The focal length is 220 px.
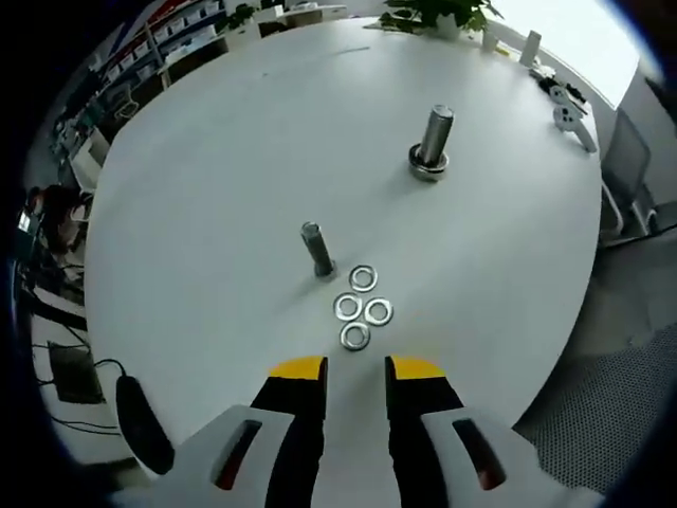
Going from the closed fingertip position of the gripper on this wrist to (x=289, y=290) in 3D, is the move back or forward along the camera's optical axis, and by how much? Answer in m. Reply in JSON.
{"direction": "forward", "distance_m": 0.025}

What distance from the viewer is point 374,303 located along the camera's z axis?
14.5cm

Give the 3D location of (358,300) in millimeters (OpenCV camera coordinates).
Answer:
(3, 27, 146)

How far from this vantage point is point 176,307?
0.475ft

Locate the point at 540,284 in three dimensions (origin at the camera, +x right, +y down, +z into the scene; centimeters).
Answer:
(16.4, 2.2, 14.4)

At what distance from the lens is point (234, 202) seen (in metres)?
0.177

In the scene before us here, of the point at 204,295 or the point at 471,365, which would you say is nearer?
the point at 471,365

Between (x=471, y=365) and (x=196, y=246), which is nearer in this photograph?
(x=471, y=365)

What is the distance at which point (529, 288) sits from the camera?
5.65 inches

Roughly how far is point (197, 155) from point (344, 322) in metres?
0.267

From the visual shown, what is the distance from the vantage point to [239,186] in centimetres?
18.4

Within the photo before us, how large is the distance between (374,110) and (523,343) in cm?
27.9

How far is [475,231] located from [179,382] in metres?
0.278

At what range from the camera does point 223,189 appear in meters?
0.184

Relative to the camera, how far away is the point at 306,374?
0.278 feet

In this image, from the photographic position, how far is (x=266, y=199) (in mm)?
177

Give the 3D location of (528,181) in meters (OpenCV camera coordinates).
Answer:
(0.198, -0.087, 0.184)

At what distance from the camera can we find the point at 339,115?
21.7 centimetres

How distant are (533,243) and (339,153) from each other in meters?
0.202

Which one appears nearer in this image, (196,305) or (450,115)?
(450,115)

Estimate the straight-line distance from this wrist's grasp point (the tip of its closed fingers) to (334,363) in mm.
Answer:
21

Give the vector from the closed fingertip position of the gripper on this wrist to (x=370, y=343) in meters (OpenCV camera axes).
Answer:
(0.014, 0.004, 0.012)

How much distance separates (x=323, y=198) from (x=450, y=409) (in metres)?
0.164

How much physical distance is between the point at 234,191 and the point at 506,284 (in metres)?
0.250

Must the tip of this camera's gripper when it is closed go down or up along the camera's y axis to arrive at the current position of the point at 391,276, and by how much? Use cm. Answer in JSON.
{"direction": "up", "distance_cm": 3.8}
